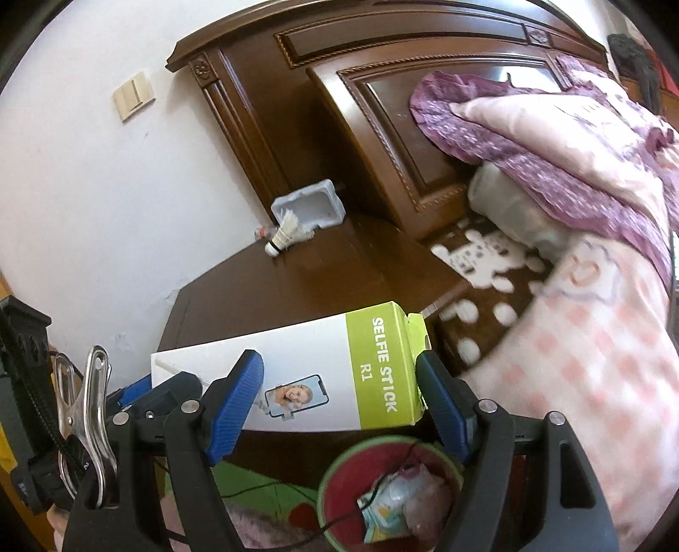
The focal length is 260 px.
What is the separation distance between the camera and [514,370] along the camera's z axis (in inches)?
6.66

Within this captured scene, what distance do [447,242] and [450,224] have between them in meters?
0.032

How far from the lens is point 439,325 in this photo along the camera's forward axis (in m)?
0.304

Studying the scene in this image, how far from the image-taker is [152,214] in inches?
17.39

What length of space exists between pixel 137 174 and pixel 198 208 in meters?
0.170

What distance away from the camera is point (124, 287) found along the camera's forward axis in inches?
19.23

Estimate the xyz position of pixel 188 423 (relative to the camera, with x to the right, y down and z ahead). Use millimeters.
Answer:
(-46, 42, 61)

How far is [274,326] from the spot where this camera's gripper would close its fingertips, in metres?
0.184

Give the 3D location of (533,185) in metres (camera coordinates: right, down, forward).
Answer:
(0.240, -0.123, 0.241)

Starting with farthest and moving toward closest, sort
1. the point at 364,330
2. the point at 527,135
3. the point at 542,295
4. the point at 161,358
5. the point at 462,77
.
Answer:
the point at 462,77
the point at 527,135
the point at 542,295
the point at 161,358
the point at 364,330

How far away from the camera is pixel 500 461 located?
4.5 centimetres

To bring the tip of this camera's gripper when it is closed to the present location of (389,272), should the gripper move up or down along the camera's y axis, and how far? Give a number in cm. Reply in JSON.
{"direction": "up", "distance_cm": 5.0}

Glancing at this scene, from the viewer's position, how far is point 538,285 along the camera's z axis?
25.9 centimetres

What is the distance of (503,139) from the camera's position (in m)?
0.276

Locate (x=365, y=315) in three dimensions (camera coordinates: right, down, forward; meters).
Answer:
(0.010, 0.013, 0.107)

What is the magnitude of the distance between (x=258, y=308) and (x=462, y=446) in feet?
1.034

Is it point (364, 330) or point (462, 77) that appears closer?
point (364, 330)

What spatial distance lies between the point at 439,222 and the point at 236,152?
0.378 m

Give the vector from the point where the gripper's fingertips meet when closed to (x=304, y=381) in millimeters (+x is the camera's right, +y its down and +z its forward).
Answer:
(-16, 5, -23)

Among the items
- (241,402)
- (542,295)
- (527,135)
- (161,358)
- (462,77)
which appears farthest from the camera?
(462,77)

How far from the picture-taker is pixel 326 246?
394mm

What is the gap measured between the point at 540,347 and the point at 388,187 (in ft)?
0.969

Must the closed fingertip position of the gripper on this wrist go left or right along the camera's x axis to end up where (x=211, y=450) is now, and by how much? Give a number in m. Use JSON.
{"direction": "left", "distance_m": 0.038}

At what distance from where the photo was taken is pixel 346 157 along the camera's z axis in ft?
1.386

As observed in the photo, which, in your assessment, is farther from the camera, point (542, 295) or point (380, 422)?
point (542, 295)

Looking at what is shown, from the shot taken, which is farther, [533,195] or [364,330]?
[533,195]

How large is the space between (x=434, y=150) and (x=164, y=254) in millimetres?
586
